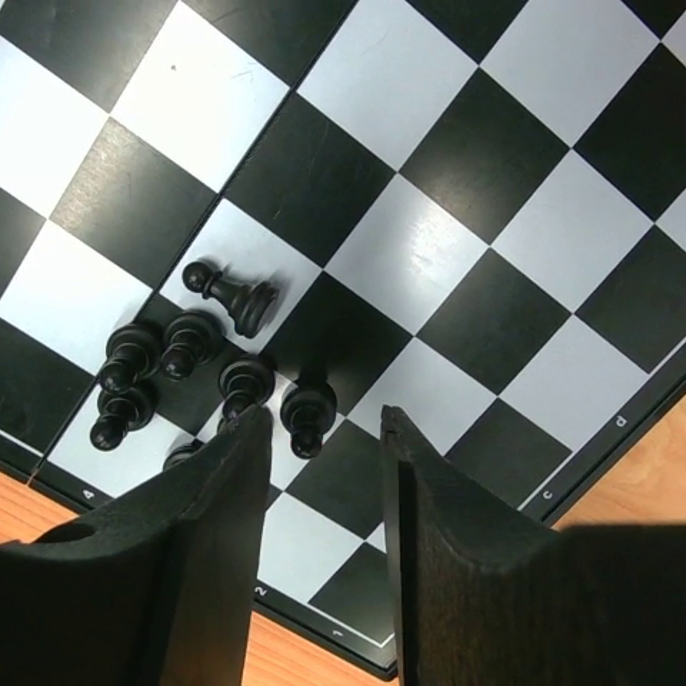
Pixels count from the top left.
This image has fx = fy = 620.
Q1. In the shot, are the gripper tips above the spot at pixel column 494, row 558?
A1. Yes.

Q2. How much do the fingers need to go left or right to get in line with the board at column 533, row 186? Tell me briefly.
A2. 53 mm to the right.

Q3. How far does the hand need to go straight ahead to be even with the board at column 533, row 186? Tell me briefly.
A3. Still 51 mm.

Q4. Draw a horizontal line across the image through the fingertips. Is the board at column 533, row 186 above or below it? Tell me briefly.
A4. The board at column 533, row 186 appears above the fingertips in the image.

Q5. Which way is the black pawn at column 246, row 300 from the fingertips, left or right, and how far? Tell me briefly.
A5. Looks like 20 mm to the left.

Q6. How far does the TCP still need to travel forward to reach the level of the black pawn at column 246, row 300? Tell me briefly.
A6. Still 26 mm.

